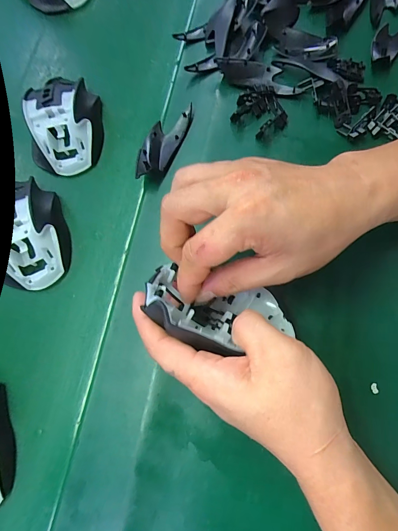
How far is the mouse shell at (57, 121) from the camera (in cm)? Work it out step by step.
Edge pixels: (62, 78), (62, 177)
Physical span ≈ 10.4 cm
Span in pixels = 177 - 78 = 99 px
Focal length ≈ 320 px
Depth = focal length * physical span / span in pixels = 320 * 10.4 / 99 = 33.6 cm
